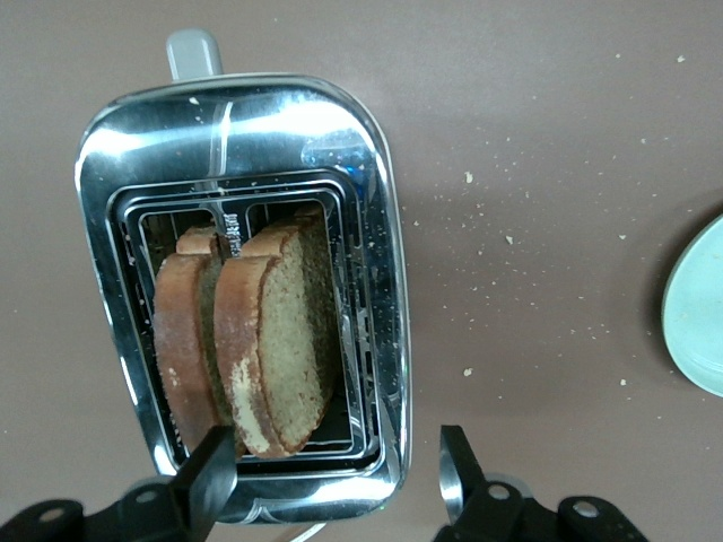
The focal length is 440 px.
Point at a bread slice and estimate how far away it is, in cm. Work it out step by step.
Pixel: (275, 313)
Endpoints: (263, 230), (291, 454)
Apparent span = sqrt((291 - 263)^2 + (454 - 230)^2) = 226 px
Actual span ≈ 10.4 cm
Depth = focal length * actual span / apparent span = 440 * 10.4 / 226 = 20.2 cm
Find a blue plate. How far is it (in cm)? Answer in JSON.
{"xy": [694, 293], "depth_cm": 38.8}
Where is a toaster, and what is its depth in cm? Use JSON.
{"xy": [229, 153], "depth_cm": 19.2}
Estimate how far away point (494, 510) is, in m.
0.101
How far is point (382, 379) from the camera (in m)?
0.227
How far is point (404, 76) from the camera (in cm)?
34.8
